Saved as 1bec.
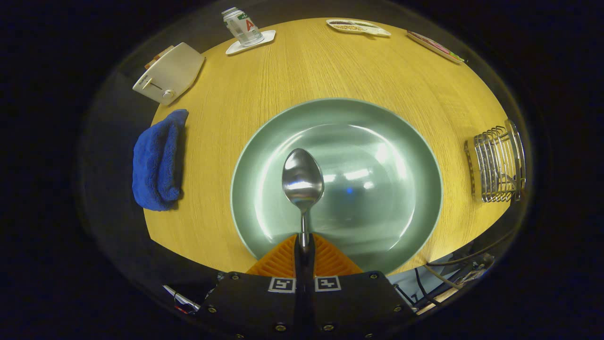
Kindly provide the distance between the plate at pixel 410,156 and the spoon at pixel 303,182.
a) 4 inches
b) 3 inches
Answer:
a)
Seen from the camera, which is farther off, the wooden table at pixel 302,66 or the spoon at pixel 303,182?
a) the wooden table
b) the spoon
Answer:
a)
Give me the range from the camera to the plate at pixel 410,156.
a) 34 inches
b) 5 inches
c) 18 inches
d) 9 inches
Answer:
b)
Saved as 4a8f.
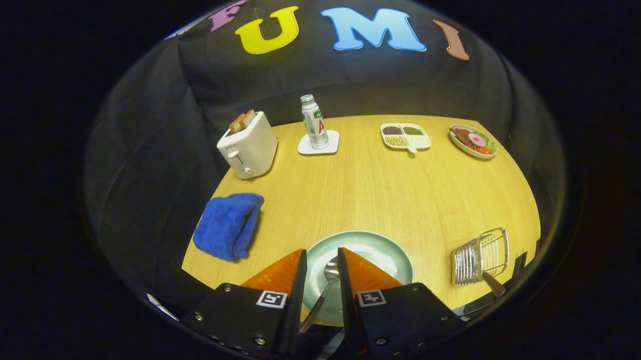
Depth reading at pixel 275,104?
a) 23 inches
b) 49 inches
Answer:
a)
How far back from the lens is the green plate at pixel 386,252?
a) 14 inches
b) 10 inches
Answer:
b)
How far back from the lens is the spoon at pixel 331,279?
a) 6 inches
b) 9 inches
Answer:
b)
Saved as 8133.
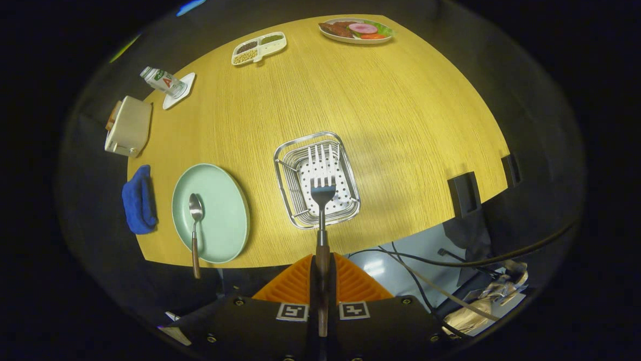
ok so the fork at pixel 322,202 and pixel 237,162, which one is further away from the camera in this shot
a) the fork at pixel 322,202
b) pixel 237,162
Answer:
b)
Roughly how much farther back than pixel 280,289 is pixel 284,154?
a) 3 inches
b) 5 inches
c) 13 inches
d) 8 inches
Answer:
d)
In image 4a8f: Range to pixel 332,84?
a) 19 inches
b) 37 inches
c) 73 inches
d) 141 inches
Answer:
a)
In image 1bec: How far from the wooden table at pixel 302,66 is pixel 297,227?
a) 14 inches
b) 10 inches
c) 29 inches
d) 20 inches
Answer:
b)
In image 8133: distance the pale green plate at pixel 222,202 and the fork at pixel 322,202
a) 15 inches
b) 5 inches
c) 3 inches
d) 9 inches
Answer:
d)
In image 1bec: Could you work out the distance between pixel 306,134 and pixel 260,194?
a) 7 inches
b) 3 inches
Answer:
b)
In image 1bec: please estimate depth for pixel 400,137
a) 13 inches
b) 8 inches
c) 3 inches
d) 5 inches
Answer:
d)
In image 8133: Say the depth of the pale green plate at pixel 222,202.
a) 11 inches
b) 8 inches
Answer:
a)
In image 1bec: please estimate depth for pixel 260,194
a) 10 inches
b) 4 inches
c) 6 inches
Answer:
c)
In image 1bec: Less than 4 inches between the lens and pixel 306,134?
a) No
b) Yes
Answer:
a)
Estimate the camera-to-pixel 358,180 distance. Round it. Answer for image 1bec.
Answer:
6 inches
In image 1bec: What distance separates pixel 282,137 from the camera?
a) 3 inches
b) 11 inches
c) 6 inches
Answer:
c)
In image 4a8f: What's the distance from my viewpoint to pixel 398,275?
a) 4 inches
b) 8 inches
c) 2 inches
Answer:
b)
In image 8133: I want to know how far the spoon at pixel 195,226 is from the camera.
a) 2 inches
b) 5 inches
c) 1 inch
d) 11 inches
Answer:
d)
